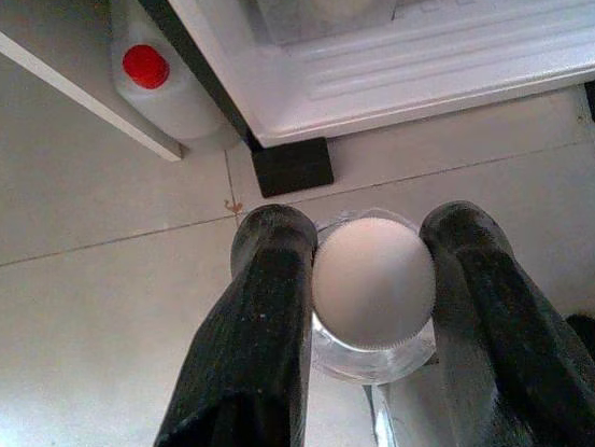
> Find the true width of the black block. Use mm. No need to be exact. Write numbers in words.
Sixty-eight millimetres
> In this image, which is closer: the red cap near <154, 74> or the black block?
The red cap
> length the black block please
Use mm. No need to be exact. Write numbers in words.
One hundred eight millimetres
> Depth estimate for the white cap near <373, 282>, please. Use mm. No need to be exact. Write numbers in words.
Eighty-nine millimetres
